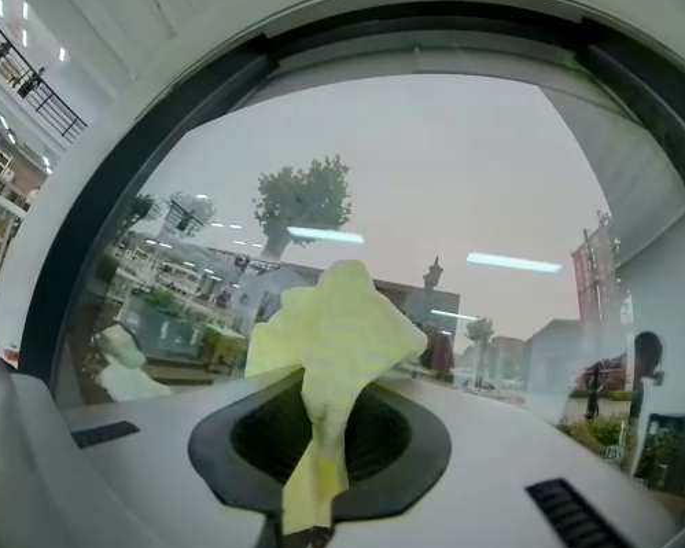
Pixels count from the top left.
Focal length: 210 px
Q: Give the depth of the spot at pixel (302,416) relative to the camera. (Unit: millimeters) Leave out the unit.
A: 78
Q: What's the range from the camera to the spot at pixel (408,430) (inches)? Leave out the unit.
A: 2.4
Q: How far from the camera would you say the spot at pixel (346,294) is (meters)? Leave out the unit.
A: 0.085
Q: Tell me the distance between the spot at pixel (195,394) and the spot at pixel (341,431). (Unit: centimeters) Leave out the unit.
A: 6.0
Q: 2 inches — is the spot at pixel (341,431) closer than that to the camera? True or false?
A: false
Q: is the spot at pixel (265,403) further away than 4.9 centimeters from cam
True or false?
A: true
